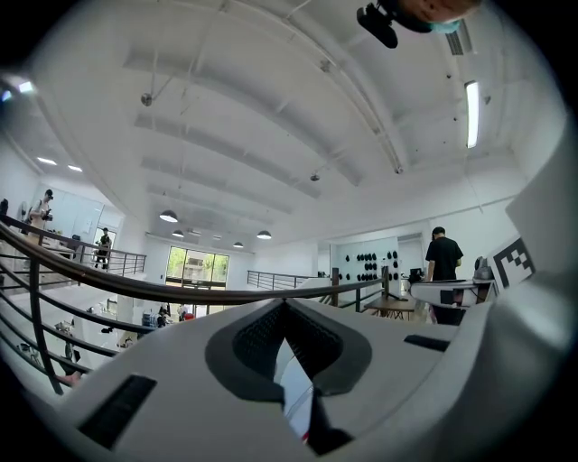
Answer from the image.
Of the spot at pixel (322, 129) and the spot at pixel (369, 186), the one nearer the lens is the spot at pixel (322, 129).
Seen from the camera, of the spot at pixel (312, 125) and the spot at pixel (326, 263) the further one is the spot at pixel (326, 263).
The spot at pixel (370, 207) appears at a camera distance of 3.41 m.
